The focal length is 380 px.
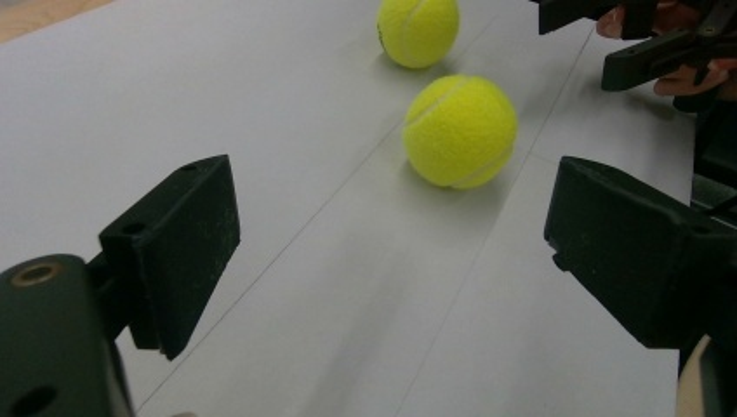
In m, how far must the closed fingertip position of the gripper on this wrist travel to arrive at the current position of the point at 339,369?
0.101

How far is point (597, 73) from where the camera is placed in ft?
1.147

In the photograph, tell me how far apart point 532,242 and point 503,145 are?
0.063 m

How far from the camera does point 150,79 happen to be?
0.936ft

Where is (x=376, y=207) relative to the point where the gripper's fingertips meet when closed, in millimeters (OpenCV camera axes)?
(0, 4, 122)

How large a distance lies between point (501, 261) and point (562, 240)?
0.418 ft

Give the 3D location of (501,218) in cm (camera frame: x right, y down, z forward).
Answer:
(8.3, 0.6, 23.4)

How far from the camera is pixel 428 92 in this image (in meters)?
0.215

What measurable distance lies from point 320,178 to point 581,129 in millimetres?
211

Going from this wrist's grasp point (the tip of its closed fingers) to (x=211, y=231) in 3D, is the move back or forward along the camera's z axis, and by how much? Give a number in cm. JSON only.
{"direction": "back", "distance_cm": 2.1}

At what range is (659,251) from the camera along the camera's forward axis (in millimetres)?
66

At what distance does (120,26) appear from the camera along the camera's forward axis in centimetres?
32.6

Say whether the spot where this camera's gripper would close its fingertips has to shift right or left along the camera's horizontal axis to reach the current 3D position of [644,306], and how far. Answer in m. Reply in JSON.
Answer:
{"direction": "right", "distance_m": 0.047}

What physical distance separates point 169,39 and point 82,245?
209 millimetres

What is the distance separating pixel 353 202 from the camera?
0.756ft

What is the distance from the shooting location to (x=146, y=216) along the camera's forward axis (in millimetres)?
70

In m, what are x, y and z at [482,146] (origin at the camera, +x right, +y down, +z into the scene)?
(0.061, -0.033, 0.201)

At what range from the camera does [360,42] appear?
34.7 cm

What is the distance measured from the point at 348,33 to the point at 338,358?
0.296m

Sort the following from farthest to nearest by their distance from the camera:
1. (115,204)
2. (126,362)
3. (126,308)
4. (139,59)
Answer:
(139,59), (115,204), (126,362), (126,308)

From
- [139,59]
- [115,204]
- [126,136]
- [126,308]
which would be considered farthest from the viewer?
[139,59]

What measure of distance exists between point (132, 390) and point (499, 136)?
0.686 feet

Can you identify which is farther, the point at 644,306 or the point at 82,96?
the point at 82,96

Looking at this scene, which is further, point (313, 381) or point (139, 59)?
point (139, 59)

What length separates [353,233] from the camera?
21.7 centimetres

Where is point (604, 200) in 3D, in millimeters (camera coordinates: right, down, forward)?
(50, -2, 79)

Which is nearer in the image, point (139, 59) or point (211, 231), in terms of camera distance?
point (211, 231)
